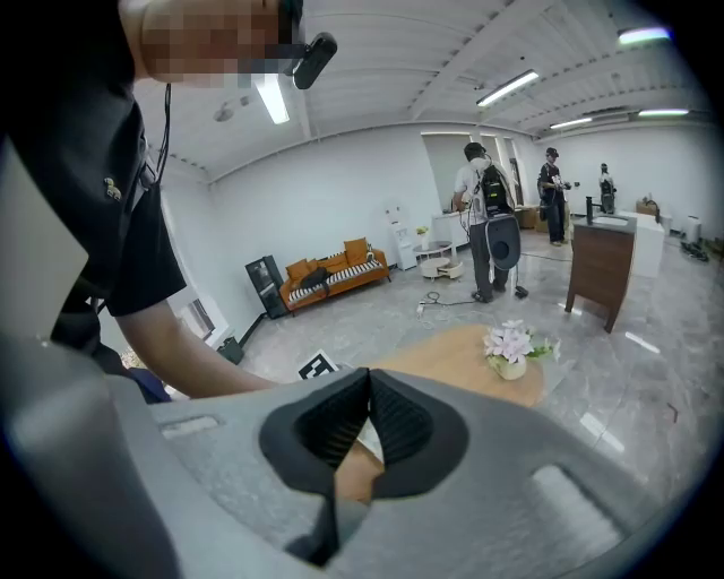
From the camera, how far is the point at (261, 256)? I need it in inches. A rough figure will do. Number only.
113

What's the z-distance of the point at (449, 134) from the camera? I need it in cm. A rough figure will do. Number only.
292

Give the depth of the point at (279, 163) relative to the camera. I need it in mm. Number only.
2469

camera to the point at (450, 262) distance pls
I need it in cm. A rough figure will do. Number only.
245

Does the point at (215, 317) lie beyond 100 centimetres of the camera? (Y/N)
Y

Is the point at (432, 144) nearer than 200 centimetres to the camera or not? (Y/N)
N

